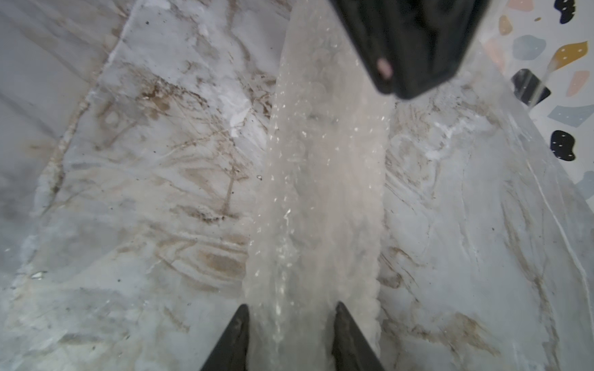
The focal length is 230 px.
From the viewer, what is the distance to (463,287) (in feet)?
0.690

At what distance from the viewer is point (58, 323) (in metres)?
0.109

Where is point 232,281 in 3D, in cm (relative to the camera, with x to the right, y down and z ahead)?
(-4.1, 5.6, 14.2)

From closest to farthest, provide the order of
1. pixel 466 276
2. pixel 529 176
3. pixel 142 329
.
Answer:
1. pixel 142 329
2. pixel 466 276
3. pixel 529 176

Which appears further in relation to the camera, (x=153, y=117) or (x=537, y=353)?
(x=537, y=353)

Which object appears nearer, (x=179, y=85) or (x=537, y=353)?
(x=179, y=85)

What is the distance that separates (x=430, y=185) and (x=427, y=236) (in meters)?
0.050

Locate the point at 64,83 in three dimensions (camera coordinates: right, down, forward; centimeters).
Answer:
(-14.5, -5.9, 13.8)

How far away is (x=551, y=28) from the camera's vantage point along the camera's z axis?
332 mm

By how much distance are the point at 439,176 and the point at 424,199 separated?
3.7 centimetres

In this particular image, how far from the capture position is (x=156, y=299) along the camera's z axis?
12.6cm

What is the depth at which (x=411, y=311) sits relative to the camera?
0.184m

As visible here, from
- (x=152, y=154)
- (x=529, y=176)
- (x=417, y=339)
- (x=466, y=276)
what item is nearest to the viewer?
(x=152, y=154)

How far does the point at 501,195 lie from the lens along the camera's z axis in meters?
0.270

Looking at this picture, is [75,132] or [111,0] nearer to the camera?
[75,132]

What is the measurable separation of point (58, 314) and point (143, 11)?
0.630ft

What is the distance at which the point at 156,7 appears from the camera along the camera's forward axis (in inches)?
6.89

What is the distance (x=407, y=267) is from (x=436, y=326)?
0.159 feet

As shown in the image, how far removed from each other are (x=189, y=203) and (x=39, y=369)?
0.096m

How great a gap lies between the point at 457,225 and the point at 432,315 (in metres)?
0.089

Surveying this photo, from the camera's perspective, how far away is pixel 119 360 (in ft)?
0.372

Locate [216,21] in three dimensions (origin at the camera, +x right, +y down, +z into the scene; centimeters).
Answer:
(-6.8, -13.0, 19.2)

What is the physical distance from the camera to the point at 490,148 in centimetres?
28.9
